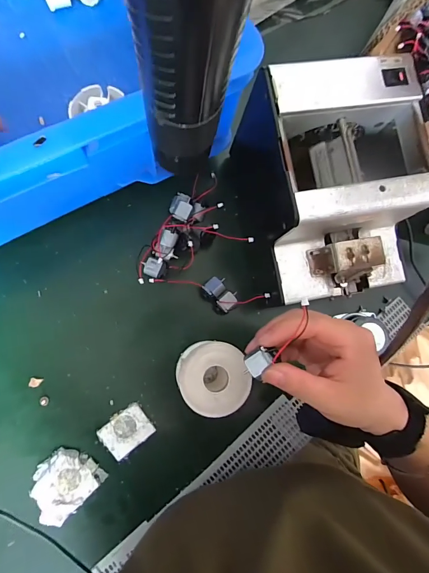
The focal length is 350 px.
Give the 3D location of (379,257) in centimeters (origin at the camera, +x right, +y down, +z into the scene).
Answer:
(14.0, -2.5, 29.7)

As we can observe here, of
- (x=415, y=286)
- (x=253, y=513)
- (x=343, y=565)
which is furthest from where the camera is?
(x=415, y=286)

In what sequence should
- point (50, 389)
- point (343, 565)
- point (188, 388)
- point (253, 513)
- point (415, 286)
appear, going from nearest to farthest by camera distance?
point (343, 565)
point (253, 513)
point (188, 388)
point (50, 389)
point (415, 286)

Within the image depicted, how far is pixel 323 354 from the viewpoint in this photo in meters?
0.260

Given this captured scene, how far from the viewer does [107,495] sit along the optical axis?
338 millimetres

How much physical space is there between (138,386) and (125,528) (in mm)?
133

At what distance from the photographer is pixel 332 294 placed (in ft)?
1.041

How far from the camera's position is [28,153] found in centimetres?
22.5

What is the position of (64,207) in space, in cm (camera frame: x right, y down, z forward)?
(-14.6, -7.7, 34.1)

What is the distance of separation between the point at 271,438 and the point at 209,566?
170mm

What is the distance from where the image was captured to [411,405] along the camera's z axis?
263mm

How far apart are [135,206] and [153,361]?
167 millimetres

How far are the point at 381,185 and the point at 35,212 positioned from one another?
0.999 ft

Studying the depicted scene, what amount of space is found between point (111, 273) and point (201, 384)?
0.152 metres

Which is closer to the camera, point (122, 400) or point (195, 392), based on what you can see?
point (195, 392)

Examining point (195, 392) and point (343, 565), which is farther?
point (195, 392)

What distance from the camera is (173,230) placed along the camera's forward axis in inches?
13.85

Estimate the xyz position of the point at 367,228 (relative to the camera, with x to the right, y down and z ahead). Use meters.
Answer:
(0.141, -0.053, 0.321)

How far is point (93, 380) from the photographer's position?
1.154ft

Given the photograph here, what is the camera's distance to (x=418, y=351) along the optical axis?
84.9 cm

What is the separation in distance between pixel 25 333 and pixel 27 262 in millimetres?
72

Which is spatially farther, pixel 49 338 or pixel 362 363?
pixel 49 338

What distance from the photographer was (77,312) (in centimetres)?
35.7
